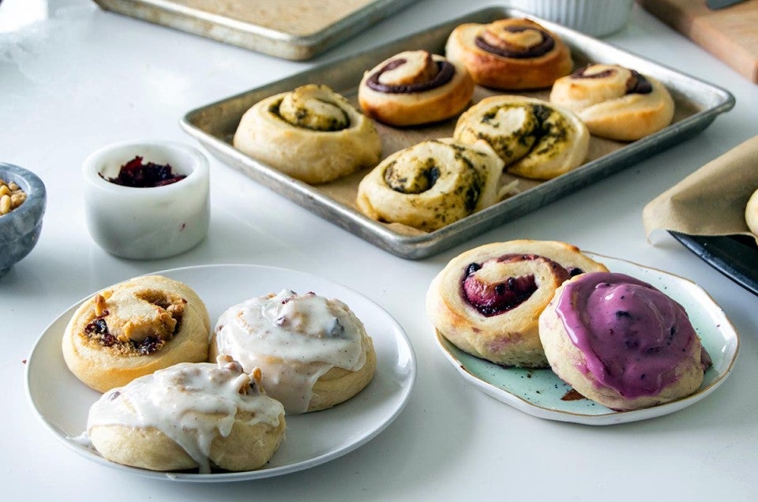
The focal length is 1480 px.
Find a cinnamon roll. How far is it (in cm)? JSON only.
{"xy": [189, 420], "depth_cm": 78.2}
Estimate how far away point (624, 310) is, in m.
0.85
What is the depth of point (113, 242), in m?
1.01
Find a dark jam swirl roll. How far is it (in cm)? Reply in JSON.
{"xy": [502, 297], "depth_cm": 90.3}
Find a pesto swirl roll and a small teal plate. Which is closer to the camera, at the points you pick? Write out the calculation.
Pesto swirl roll: pixel (431, 184), depth ≈ 106.2 cm
Small teal plate: pixel (583, 410), depth ≈ 85.8 cm
Depths: 85.8 < 106.2
Closer: small teal plate
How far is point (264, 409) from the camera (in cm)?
80.3
